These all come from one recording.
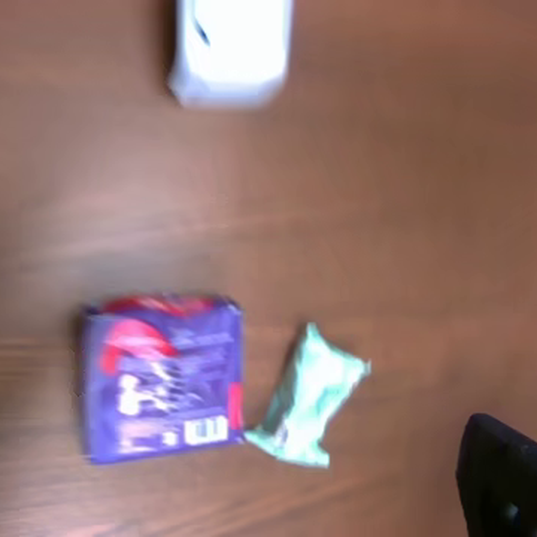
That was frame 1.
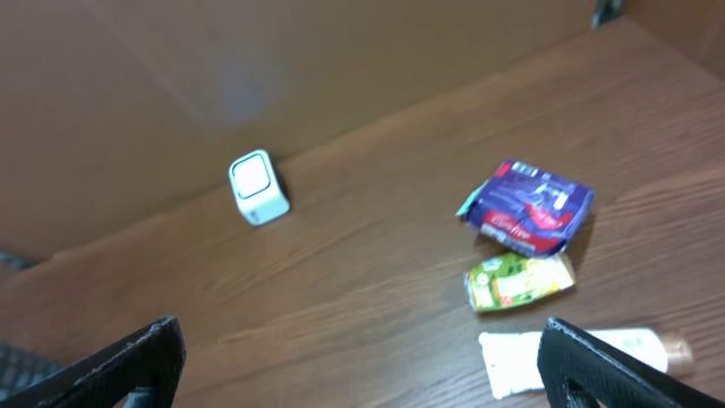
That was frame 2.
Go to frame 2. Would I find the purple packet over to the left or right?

right

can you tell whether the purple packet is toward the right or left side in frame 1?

left

